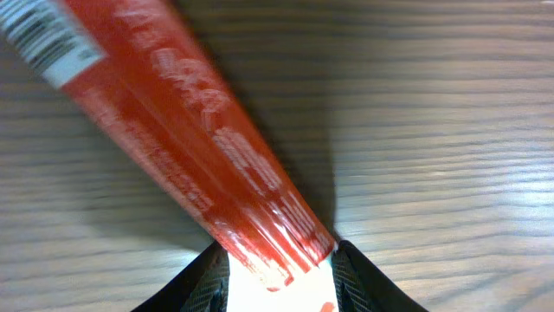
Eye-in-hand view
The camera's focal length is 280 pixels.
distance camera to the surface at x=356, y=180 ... 0.096 m.
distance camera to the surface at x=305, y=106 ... 0.081 m.
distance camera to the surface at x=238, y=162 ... 0.076 m.
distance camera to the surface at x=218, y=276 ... 0.081 m.
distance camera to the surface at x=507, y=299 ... 0.146 m.
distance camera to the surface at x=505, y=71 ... 0.088 m.
